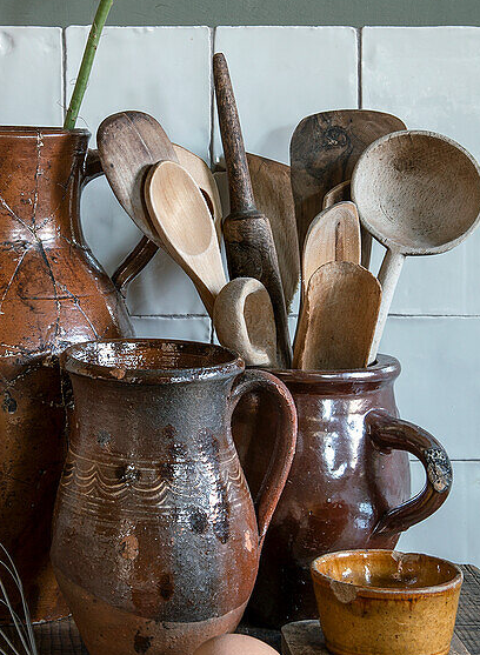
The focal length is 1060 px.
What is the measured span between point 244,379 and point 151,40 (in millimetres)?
391

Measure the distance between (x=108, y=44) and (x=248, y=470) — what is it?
1.36ft

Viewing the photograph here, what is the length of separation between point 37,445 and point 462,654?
1.07 feet

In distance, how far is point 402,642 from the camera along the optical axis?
2.31 ft

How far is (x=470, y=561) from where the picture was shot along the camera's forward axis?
1.04 meters

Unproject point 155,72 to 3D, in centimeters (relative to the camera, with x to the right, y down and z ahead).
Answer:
(-8, -24, 97)

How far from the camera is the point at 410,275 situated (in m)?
1.00

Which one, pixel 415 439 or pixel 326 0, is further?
pixel 326 0

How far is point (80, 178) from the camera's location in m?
0.85

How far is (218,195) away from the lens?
36.7 inches

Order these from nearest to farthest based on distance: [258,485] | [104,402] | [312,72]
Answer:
[104,402]
[258,485]
[312,72]

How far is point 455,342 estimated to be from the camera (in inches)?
39.8

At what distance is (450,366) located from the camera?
101 cm

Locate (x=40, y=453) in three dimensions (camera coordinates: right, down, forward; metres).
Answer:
(-0.14, 0.09, 0.77)

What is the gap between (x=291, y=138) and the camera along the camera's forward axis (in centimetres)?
96

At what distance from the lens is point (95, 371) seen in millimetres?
690

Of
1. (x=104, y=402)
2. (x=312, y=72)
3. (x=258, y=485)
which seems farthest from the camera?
(x=312, y=72)

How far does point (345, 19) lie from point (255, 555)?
1.68 ft

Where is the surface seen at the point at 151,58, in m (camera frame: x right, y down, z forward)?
(-0.08, -0.25, 0.97)

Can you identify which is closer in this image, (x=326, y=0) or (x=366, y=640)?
(x=366, y=640)

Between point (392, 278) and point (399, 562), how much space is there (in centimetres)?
23

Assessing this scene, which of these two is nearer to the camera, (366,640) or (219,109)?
(366,640)

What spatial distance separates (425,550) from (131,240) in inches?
15.8
